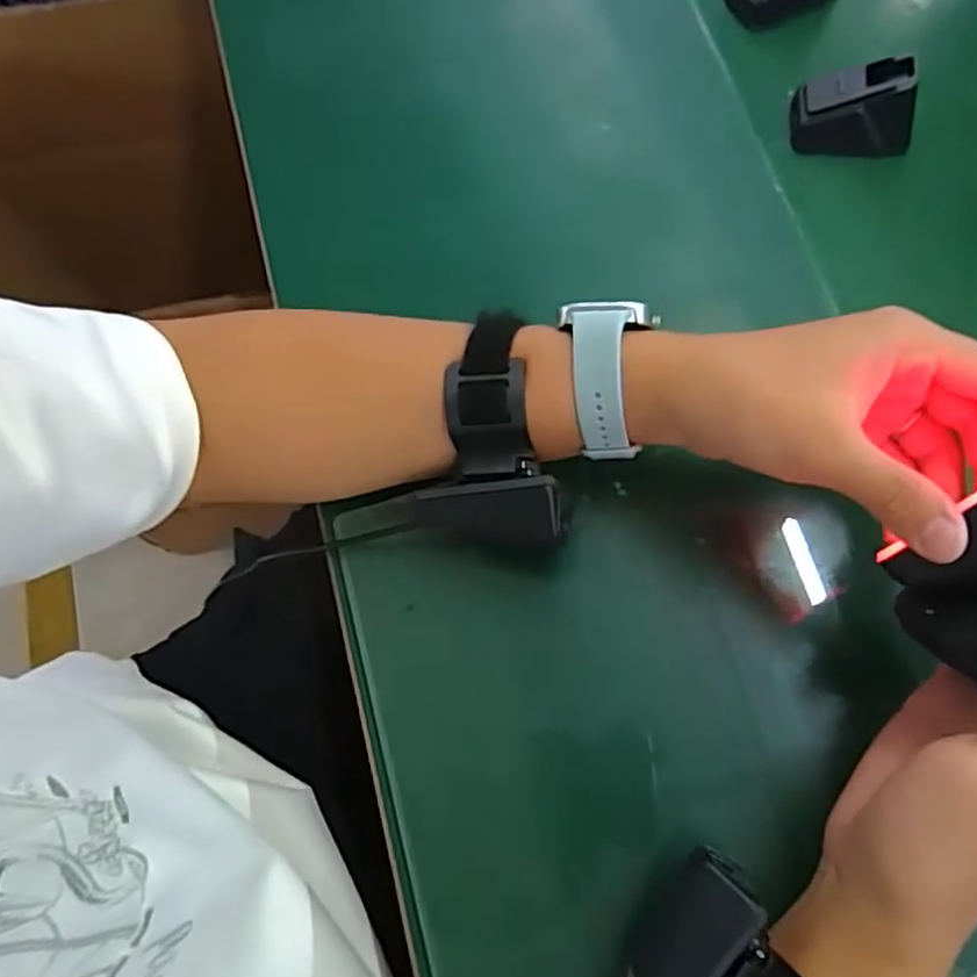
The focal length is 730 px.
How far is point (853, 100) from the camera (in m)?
0.403
